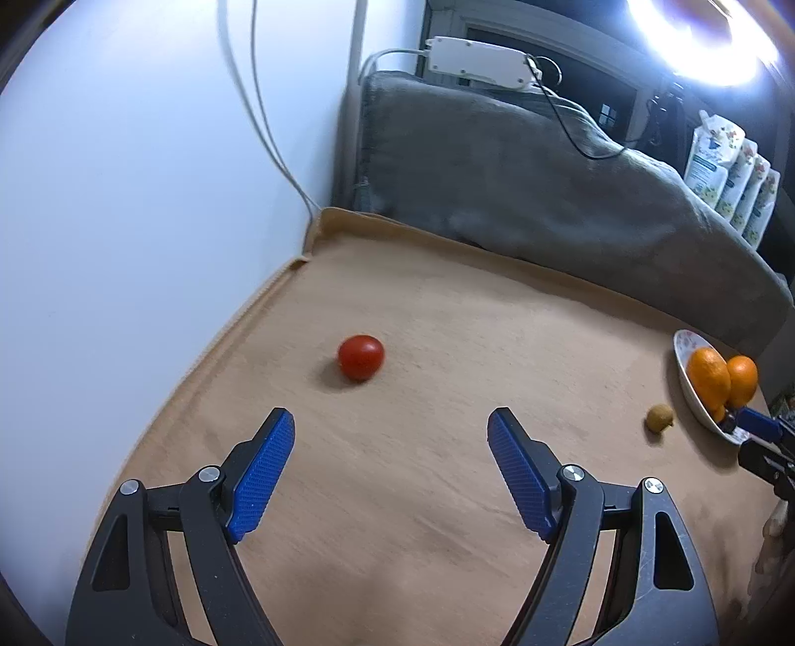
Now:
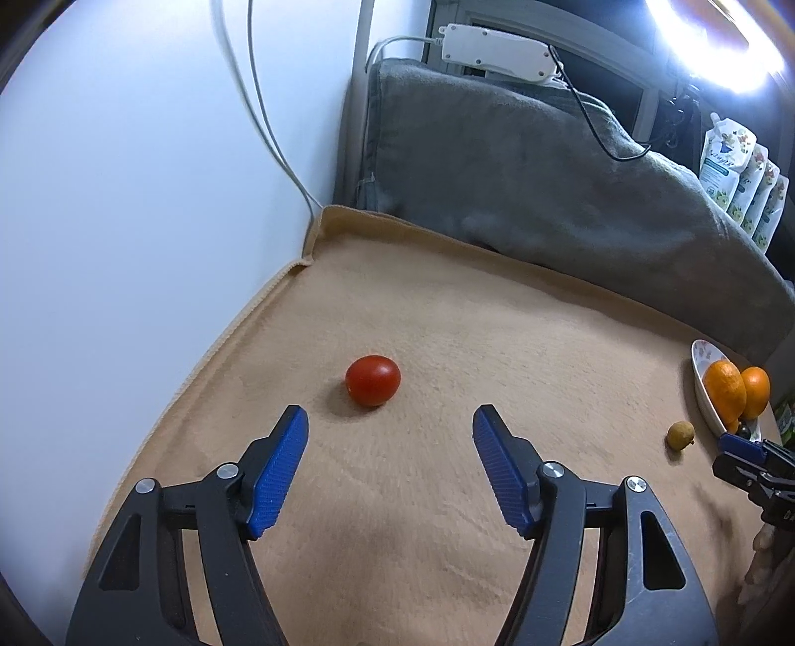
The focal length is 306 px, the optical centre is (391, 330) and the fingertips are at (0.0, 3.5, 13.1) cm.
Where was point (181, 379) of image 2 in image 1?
[194, 357]
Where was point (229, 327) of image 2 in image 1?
[237, 313]
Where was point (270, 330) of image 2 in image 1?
[272, 316]
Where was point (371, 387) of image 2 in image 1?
[358, 363]
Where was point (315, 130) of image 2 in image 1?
[313, 138]
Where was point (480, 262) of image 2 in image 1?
[464, 257]
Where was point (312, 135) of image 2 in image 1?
[311, 142]
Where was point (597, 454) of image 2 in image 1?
[572, 431]
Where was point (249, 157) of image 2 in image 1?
[250, 162]
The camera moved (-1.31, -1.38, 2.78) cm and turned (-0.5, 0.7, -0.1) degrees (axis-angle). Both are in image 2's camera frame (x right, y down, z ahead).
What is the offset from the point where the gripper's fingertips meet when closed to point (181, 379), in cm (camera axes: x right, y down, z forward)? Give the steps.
Same point in image 1: (194, 357)
Lens distortion: too large to triangulate
Estimated depth ≈ 15.6 cm
Right of the camera ≈ -13.0 cm
Down from the camera ≈ 3.1 cm
Offset = (right, down, depth) - fingertips = (-13.0, 3.1, 15.6) - (0.0, 3.5, 13.1) = (-13.0, -0.4, 2.5) cm
Would closing now pinch that exact spot? no
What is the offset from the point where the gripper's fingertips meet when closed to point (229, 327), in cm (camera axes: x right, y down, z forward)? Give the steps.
Same point in image 1: (237, 313)
Lens distortion: too large to triangulate
Estimated depth ≈ 19.6 cm
Right of the camera ≈ -11.5 cm
Down from the camera ≈ -0.2 cm
Offset = (right, down, depth) - fingertips = (-11.5, -0.2, 19.6) - (0.0, 3.5, 13.1) = (-11.5, -3.7, 6.5) cm
Would closing now pinch that exact spot? no
